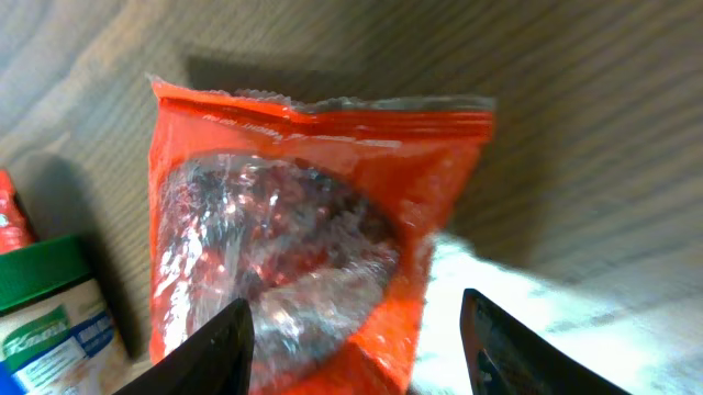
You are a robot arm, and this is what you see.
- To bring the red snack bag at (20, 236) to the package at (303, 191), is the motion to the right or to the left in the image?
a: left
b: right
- b: right
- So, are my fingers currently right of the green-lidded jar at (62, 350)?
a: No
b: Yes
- b: Yes
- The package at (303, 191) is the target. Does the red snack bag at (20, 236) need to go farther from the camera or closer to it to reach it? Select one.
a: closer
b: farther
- a: closer
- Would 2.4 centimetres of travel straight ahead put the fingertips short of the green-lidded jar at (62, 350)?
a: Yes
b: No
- a: Yes
